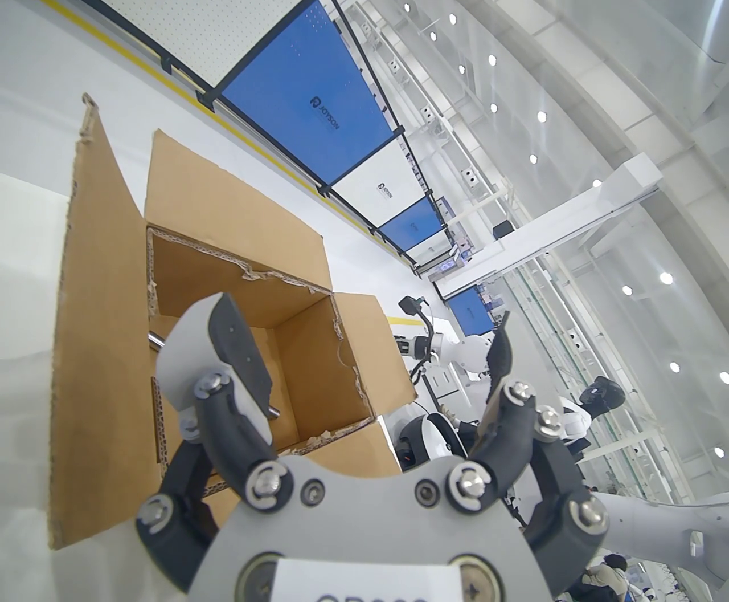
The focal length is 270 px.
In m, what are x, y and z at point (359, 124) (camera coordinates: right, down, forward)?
(-0.115, -1.685, 2.548)

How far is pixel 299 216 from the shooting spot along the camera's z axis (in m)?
2.40

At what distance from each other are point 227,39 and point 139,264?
7.410 ft

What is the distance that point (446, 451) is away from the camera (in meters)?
1.78

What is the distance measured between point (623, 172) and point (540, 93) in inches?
127.68

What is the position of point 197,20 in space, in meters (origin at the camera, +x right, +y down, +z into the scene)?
(-1.030, -1.652, 1.448)

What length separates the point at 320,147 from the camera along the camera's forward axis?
2620 millimetres

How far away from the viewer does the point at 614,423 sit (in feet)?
22.14

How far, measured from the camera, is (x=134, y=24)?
1340mm

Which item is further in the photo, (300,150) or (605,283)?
(605,283)

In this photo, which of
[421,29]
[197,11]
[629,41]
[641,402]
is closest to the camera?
[197,11]

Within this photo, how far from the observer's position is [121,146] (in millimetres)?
1116

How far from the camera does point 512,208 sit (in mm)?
7730

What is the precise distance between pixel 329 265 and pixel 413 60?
28.813ft

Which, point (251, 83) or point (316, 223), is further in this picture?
point (316, 223)

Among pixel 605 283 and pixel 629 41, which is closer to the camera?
pixel 629 41

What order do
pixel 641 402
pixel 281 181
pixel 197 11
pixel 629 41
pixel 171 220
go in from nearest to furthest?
1. pixel 171 220
2. pixel 197 11
3. pixel 281 181
4. pixel 629 41
5. pixel 641 402

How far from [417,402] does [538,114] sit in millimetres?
8440

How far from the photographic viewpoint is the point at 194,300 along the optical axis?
35.3 centimetres

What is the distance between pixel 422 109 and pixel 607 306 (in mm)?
7537

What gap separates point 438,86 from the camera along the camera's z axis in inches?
312.21

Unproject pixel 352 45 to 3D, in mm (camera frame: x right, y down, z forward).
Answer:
(-160, -2100, 2133)

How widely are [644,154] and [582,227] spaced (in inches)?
73.02
